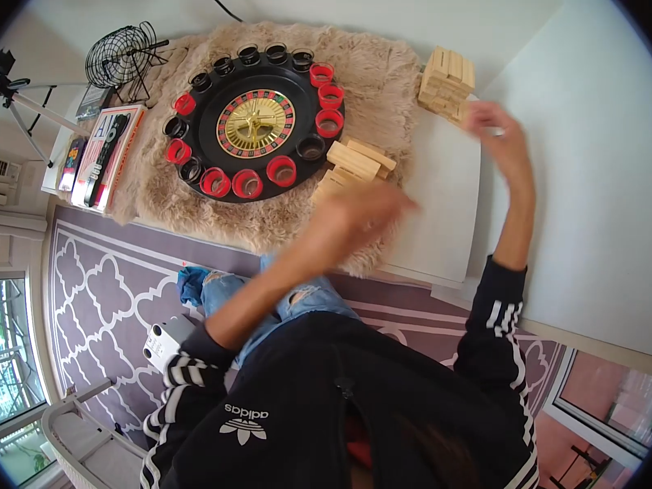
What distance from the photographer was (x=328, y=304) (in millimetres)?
551

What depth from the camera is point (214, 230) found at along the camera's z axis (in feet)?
1.143

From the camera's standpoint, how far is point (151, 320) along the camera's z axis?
0.754 metres

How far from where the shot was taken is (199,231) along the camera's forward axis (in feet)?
1.166

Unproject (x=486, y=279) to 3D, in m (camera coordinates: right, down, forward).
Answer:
(0.227, 0.047, 0.299)

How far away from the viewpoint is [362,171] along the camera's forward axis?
313mm

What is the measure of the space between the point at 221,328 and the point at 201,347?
0.044 m

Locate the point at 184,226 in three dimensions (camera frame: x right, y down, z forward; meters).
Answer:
(-0.222, -0.029, 0.347)

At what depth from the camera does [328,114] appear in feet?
1.053

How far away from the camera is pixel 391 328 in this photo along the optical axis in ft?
2.482

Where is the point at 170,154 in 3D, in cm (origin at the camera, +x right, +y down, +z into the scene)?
(-24.5, -14.4, 32.2)

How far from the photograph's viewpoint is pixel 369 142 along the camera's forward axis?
0.367 m

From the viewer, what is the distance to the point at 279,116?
36.9cm
